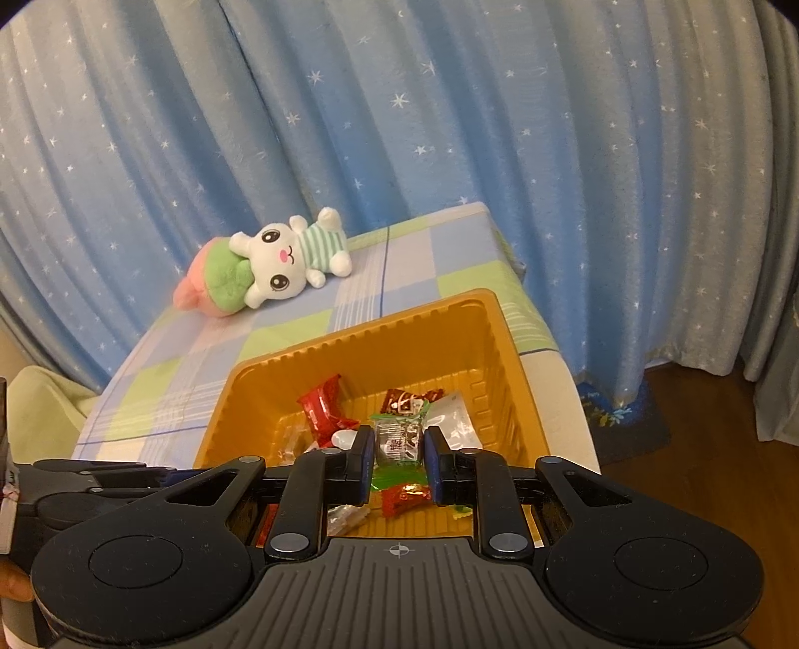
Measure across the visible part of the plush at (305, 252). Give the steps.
Actual size ~ 15.8 cm
Edges: (251, 269), (346, 240)
Size in the image = sqrt((346 - 251)**2 + (269 - 240)**2) = 99 px
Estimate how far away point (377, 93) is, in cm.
56.7
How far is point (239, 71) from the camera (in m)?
0.51
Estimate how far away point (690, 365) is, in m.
0.99
